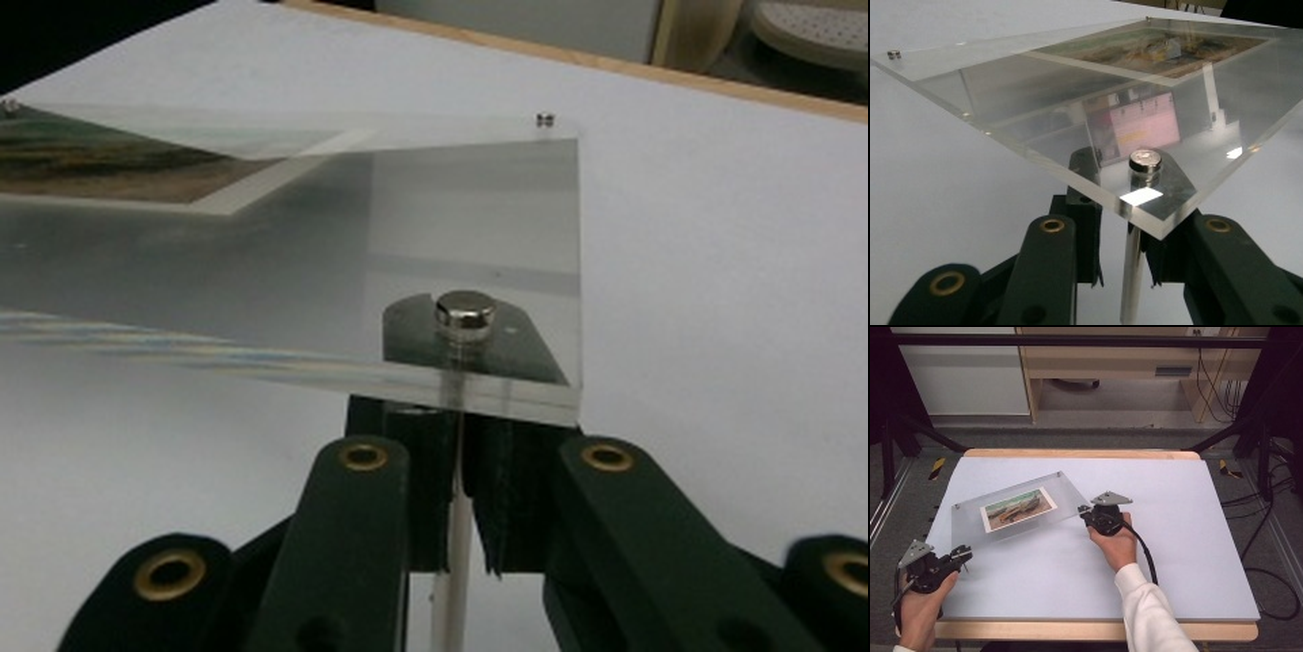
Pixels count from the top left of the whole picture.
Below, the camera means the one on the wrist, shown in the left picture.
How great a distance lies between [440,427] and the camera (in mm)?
81

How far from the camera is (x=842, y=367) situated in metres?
0.179

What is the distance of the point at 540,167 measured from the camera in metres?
0.261

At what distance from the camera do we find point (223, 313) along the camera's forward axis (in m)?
0.206

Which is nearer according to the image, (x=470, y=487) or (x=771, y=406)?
(x=470, y=487)

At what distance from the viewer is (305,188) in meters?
0.257

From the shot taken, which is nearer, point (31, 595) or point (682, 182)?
point (31, 595)

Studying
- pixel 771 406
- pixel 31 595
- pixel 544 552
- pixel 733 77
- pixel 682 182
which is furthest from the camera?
pixel 733 77

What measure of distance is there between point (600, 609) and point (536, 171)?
0.712ft

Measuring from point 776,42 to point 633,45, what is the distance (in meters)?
0.488

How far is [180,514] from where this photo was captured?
0.515 ft

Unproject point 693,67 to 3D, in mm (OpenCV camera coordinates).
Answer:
(617, -620, 1441)

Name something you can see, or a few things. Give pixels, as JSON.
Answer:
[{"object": "leg", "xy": [451, 572]}]

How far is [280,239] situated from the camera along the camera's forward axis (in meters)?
0.232

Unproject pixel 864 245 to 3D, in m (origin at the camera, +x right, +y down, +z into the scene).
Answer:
(0.150, -0.028, 0.215)

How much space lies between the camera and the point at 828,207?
0.231 m

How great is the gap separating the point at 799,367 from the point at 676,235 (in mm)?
67

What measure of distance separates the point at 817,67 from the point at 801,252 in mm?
1657
